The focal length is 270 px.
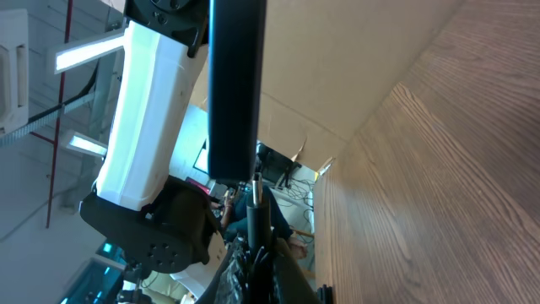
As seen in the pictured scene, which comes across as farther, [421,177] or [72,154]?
[72,154]

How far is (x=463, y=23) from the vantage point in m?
0.604

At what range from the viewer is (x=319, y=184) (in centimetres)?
90.0

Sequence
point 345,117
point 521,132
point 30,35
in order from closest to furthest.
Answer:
point 521,132 < point 345,117 < point 30,35

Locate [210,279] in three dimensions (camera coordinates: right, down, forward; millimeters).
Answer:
(-67, 151, 321)

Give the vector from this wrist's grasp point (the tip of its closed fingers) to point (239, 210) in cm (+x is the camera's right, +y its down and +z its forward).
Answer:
(-23.4, 46.0, 216.7)

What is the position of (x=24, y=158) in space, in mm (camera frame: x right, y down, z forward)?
(-2988, 95, 3338)

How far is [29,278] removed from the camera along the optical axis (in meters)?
3.581

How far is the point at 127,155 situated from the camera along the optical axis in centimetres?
25.8

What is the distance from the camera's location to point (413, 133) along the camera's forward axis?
57.6cm

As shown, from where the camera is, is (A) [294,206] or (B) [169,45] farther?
(A) [294,206]

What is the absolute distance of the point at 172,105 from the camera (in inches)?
9.35

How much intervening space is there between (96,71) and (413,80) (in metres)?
3.680

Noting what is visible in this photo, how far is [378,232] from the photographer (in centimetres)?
52.2

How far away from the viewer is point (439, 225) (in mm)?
407

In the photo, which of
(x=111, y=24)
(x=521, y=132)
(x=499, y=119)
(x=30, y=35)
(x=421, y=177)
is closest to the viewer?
(x=521, y=132)

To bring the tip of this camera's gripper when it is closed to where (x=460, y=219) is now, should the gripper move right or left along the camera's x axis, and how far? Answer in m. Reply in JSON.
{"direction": "right", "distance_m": 0.271}

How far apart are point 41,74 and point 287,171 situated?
295.1cm

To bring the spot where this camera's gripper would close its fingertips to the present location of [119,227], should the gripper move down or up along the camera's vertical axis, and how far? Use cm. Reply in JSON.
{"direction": "down", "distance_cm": 4.5}

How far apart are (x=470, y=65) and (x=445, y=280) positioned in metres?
0.400

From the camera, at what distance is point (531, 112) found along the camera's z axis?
36.3 centimetres

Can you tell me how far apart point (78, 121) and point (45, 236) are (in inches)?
68.82

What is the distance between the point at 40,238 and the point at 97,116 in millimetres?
1930

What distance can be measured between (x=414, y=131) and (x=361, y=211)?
0.205 metres

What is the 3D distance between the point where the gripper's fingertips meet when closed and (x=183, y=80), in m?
0.178

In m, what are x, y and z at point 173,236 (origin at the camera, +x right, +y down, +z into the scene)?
(-0.099, 0.090, 0.286)

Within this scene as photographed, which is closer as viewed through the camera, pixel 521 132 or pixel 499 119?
pixel 521 132
